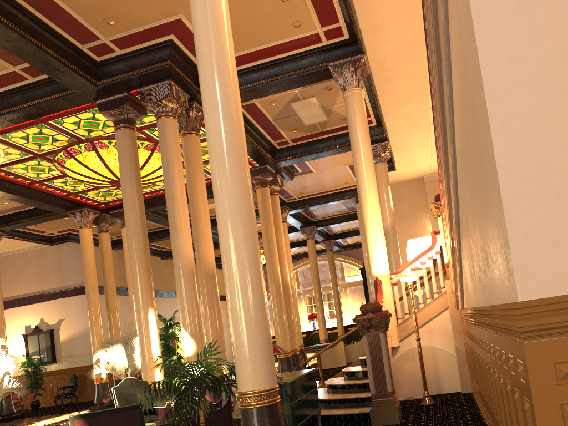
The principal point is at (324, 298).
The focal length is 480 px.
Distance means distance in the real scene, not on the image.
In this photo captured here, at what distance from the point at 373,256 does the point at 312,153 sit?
5.48 meters

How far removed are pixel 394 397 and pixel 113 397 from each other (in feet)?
12.3

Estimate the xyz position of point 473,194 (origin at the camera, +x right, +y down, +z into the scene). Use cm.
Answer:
(111, -77, 356)

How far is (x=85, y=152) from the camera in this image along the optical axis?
10557mm

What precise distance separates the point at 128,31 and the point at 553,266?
743 centimetres

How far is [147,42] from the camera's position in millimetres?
7550

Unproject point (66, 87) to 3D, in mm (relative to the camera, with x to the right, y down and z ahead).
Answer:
(-4359, -3555, 8126)

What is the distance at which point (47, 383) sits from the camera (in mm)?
18487

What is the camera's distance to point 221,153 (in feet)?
13.9

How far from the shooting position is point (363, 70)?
331 inches

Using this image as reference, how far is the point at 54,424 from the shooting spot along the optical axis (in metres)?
12.1

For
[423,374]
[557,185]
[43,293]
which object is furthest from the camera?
[43,293]

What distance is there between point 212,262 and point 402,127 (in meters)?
6.80

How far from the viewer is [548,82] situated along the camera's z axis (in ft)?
7.79

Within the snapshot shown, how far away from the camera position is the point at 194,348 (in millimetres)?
7993

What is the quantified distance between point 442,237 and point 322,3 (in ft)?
13.3

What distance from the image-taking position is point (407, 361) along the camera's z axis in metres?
8.14

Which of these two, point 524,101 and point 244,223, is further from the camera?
point 244,223

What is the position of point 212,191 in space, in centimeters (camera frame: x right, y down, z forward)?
(-336, -324, 1457)

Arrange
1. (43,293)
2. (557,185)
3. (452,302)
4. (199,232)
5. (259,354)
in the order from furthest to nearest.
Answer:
1. (43,293)
2. (199,232)
3. (452,302)
4. (259,354)
5. (557,185)

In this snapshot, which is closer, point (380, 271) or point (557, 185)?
point (557, 185)

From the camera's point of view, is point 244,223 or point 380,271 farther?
point 380,271

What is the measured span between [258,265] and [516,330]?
2431 millimetres
